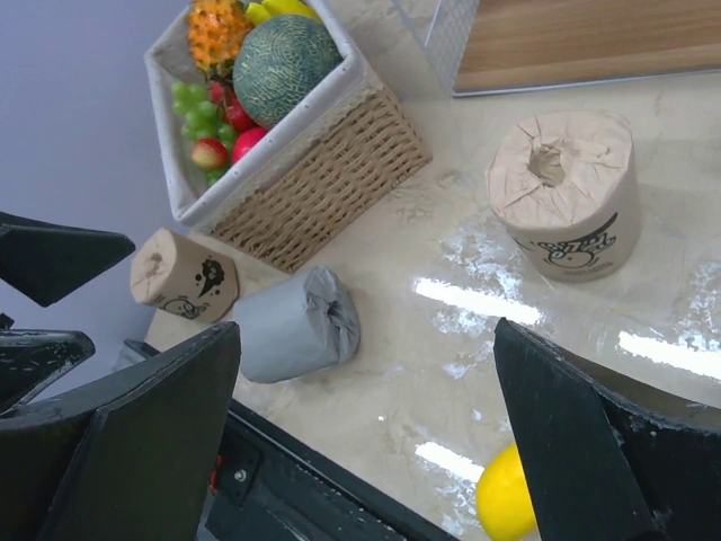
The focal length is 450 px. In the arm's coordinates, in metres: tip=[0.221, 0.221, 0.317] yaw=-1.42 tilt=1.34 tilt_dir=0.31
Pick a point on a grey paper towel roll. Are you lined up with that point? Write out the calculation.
Grey paper towel roll: at (299, 324)
Spot straight below the gripper: (560, 416)
Error right in the image: about -0.209 m
Error up in the image: about 0.089 m
Image right, in the arm's axes = (cos(yaw), sin(yaw)) = (cos(-1.42), sin(-1.42)) = (0.150, -0.989)
Image up, in the arm's axes = (-sin(yaw), cos(yaw)) = (0.989, 0.150)
Move = error right * image right + error up * image up = -0.209 * (0.150, -0.989) + 0.089 * (0.989, 0.150) = (0.057, 0.220) m
Goal = tip + move = (0.221, 0.221) + (0.057, 0.220) = (0.278, 0.441) m
Distance to move = sqrt(0.057^2 + 0.220^2) = 0.227 m
Lined up (within 0.02 m)? 0.227 >= 0.02, so no
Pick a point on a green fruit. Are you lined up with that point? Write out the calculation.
Green fruit: at (288, 53)
Spot straight below the gripper: (560, 416)
Error right in the image: about -0.147 m
Error up in the image: about 0.316 m
Image right, in the arm's axes = (cos(yaw), sin(yaw)) = (cos(-1.42), sin(-1.42)) = (0.150, -0.989)
Image up, in the arm's axes = (-sin(yaw), cos(yaw)) = (0.989, 0.150)
Move = error right * image right + error up * image up = -0.147 * (0.150, -0.989) + 0.316 * (0.989, 0.150) = (0.290, 0.193) m
Goal = tip + move = (0.221, 0.221) + (0.290, 0.193) = (0.511, 0.414) m
Distance to move = sqrt(0.290^2 + 0.193^2) = 0.348 m
Lined up (within 0.02 m)? 0.348 >= 0.02, so no
